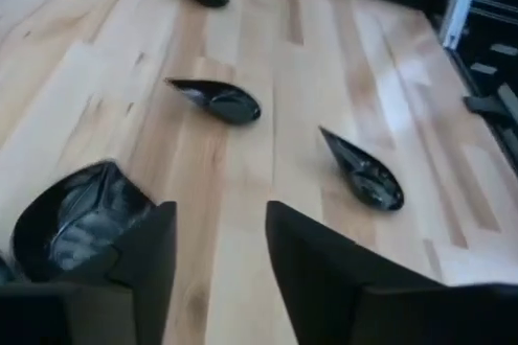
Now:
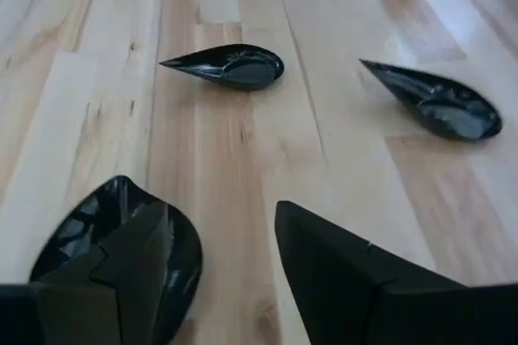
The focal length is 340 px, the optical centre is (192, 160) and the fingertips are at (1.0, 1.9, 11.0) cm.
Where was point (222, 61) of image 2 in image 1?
[214, 93]
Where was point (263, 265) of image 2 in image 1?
[207, 254]
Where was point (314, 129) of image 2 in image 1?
[270, 168]
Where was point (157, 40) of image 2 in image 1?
[163, 58]
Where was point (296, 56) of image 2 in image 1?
[272, 108]
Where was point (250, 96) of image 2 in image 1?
[228, 128]
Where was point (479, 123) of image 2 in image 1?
[389, 198]
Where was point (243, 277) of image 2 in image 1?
[190, 263]
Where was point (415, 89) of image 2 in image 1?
[352, 160]
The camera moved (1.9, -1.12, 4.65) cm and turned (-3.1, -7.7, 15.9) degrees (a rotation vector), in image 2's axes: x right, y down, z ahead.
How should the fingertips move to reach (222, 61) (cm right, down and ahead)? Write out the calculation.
Match in image 1: (214, 93)
Lens distortion: small
Corrected for the turn = (214, 93) rotated by (3.1, 7.7, -15.9) degrees = (238, 63)
Shift in x = 238 - 222 = 16 px
Pixels from centre = 238 - 192 = 46 px
Depth = (focal length * move right - pixels from centre * move ahead) / shift = (340 * 1.9 - 46 * 4.65) / 16 = (646 - 213.9) / 16 = 432.1 / 16 = 27.0 cm
Right of the camera = (x - centre x) * depth / focal length = (222 - 192) * 27.0 / 340 = 2.4 cm
Down from the camera = (y - centre y) * depth / focal length = (61 - 160) * 27.0 / 340 = -7.9 cm
From the fingertips = (right, down, depth) - fingertips = (2.4, -7.9, 27.0) - (1.0, 1.9, 11.0) = (1.4, -9.8, 16.0) cm
If I closed now, would that point be between the fingertips? no
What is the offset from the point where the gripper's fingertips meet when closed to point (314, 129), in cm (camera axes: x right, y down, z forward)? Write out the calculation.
Match in image 1: (270, 168)
Lens distortion: small
Corrected for the turn = (270, 168) rotated by (3.1, 7.7, -15.9) degrees = (316, 121)
Shift in y = 121 - 129 = -8 px, too small to triangulate
Depth: about 24.8 cm
Right of the camera = (x - centre x) * depth / focal length = (314 - 192) * 24.8 / 340 = 8.9 cm
Down from the camera = (y - centre y) * depth / focal length = (129 - 160) * 24.8 / 340 = -2.3 cm
From the fingertips = (right, down, depth) - fingertips = (8.9, -2.3, 24.8) - (1.0, 1.9, 11.0) = (7.9, -4.2, 13.8) cm
If I closed now, would that point be between the fingertips? no
